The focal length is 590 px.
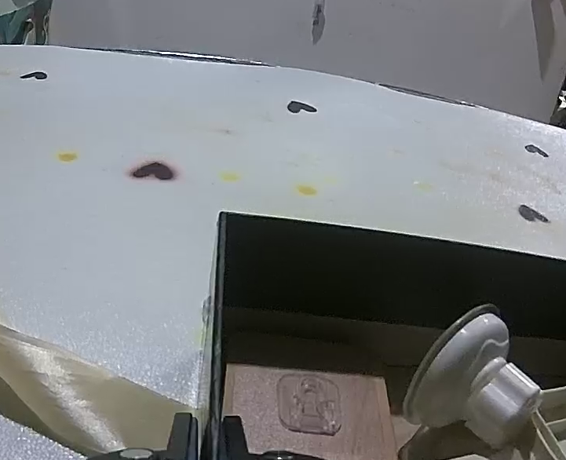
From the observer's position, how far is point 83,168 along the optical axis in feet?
1.207

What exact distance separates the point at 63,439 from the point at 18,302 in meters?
0.083

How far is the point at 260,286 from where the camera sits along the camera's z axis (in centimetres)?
23.0

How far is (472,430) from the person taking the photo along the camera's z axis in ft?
0.665

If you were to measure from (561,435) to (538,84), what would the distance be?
118.4 cm

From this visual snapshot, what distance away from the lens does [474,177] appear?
47.6 centimetres

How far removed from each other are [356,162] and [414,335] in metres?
0.225

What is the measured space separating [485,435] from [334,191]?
230 millimetres

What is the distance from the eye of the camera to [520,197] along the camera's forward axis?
46.5 centimetres

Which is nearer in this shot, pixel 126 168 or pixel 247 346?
pixel 247 346

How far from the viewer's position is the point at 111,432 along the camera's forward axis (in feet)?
0.639

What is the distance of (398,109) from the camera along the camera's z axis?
1.926 feet

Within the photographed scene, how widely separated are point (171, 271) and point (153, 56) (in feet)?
1.251

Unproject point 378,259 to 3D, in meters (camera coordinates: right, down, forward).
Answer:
(0.038, 0.011, 0.228)

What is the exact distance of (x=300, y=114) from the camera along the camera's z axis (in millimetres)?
522

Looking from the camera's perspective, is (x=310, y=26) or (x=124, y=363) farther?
(x=310, y=26)

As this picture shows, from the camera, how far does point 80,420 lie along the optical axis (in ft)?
0.633

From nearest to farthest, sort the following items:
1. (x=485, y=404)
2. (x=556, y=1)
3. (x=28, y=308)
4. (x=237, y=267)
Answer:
(x=485, y=404), (x=237, y=267), (x=28, y=308), (x=556, y=1)

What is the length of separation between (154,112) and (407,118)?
0.820ft

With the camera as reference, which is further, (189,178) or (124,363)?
(189,178)

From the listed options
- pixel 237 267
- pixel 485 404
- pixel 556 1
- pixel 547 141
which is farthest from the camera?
pixel 556 1

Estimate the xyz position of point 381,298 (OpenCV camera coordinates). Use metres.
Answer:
(0.041, 0.028, 0.238)

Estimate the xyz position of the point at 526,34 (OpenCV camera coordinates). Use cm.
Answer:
(54.2, -43.7, 116.7)
